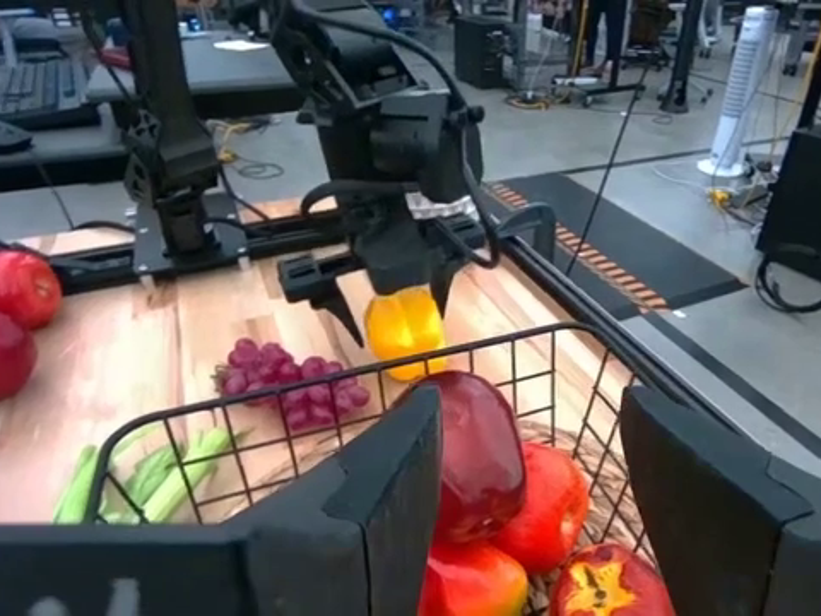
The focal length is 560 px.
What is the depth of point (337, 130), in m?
0.41
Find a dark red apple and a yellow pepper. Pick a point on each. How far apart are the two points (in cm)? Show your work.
Dark red apple: at (481, 445), depth: about 27.8 cm
Yellow pepper: at (406, 331), depth: about 49.1 cm
Gap across the image: about 8.5 cm
Depth gap = 49.1 - 27.8 = 21.3 cm
Distance = sqrt(gap across the image^2 + depth gap^2) = sqrt(8.5^2 + 21.3^2) = 22.9 cm
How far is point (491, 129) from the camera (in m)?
3.94
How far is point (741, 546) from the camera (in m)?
0.07
